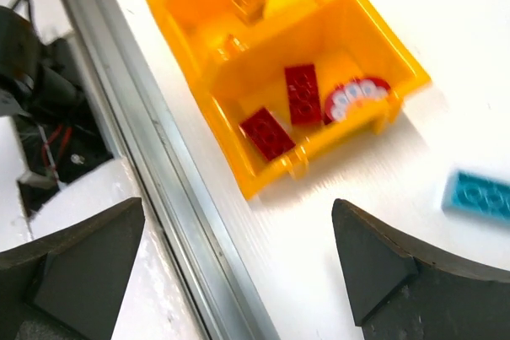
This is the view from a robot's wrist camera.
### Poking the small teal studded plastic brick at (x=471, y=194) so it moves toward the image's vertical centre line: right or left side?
right

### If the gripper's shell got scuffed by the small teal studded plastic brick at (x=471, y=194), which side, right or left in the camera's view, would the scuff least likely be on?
left

